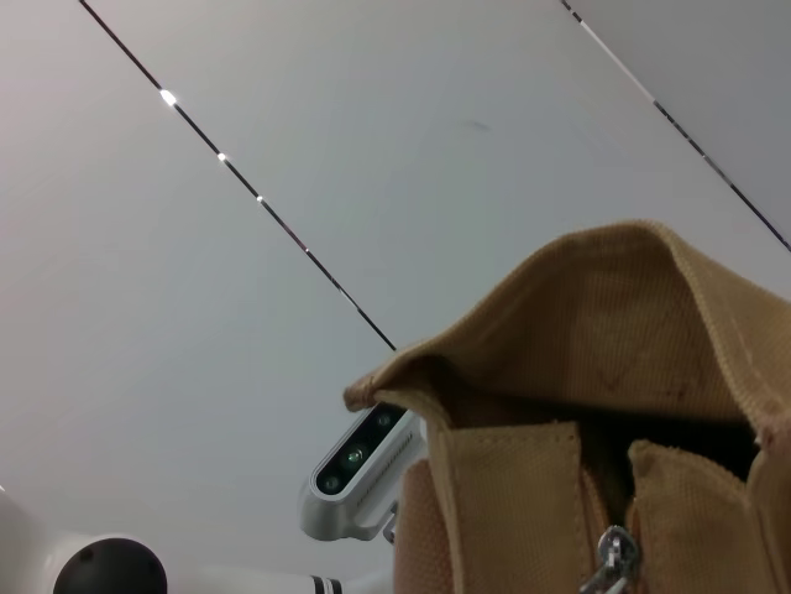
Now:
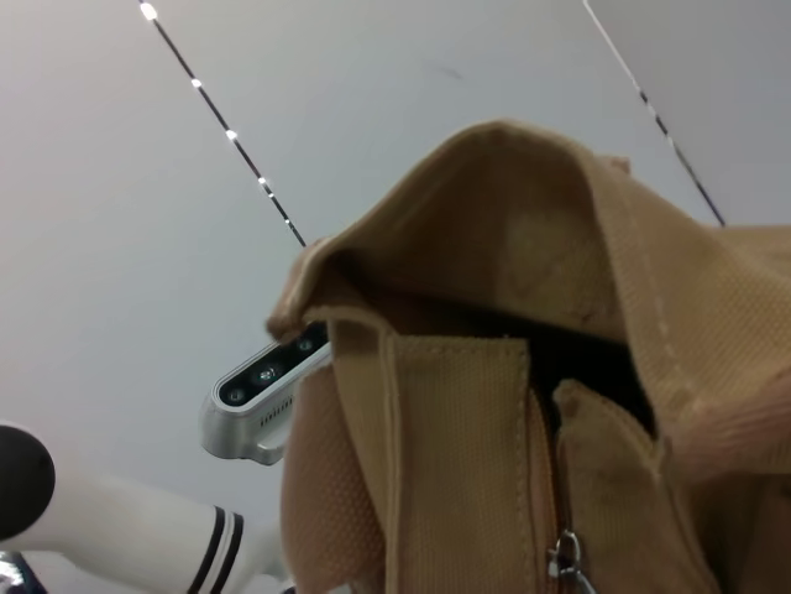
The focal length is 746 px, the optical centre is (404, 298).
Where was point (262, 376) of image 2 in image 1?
[350, 458]
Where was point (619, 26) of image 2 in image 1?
[629, 49]
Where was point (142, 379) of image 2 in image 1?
[231, 463]
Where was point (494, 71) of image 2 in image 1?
[515, 113]
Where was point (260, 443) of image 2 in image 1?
[359, 523]
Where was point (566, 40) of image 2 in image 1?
[580, 71]
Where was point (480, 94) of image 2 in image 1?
[505, 138]
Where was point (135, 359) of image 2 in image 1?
[222, 445]
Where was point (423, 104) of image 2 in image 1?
[452, 158]
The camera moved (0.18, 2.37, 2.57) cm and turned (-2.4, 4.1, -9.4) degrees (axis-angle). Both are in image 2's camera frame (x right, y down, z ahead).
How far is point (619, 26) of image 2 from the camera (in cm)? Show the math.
Same point in image 1: (629, 49)
Lens distortion: small
With the camera's turn undone = (629, 49) rotated by (2.4, -4.1, 9.4) degrees = (614, 55)
Shift in y = 55 − 26 = 29 px
Pixels from centre = 55 − 298 = -243 px
Depth = (focal length × move down − pixels from centre × move ahead) ÷ shift = (746 × 2.37 − (-243) × 2.57) ÷ 29 = (1768.02 − (-624.51)) ÷ 29 = 2392.53 ÷ 29 = 82.5 cm
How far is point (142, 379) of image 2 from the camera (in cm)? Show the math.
Same point in image 1: (231, 463)
Lens distortion: small
With the camera's turn undone = (231, 463) rotated by (2.4, -4.1, 9.4) degrees = (153, 399)
Shift in y = 399 − 379 = 20 px
Pixels from centre = 399 − 298 = 101 px
Depth = (focal length × move down − pixels from centre × move ahead) ÷ shift = (746 × 2.37 − 101 × 2.57) ÷ 20 = (1768.02 − 259.57) ÷ 20 = 1508.45 ÷ 20 = 75.4 cm
